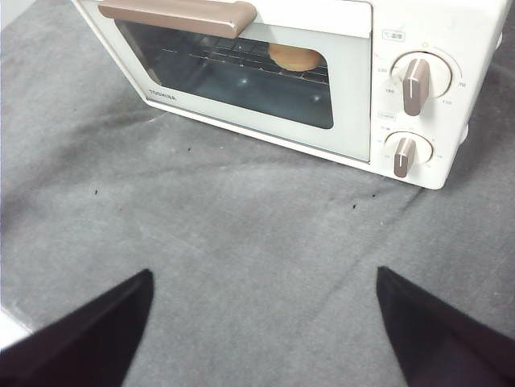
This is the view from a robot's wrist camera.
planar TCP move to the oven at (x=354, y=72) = 6.4 cm right, 5.8 cm up
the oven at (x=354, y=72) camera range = 25.8 cm
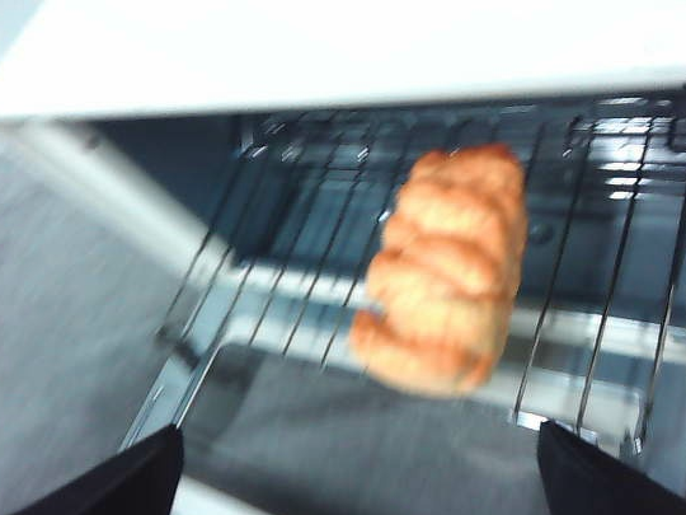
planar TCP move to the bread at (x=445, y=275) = 3.0 cm right, 0.6 cm up
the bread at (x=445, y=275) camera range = 20.8 cm
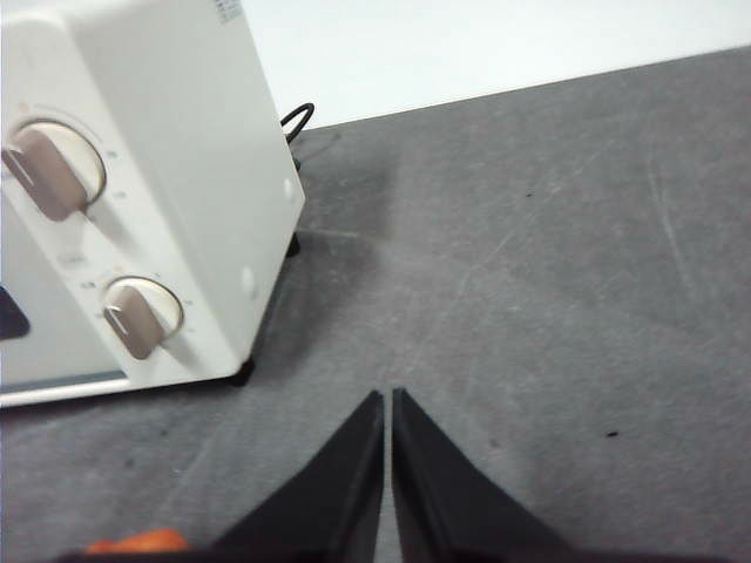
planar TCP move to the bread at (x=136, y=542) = 11.0 cm left, 12.0 cm down
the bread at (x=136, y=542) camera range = 23.4 cm
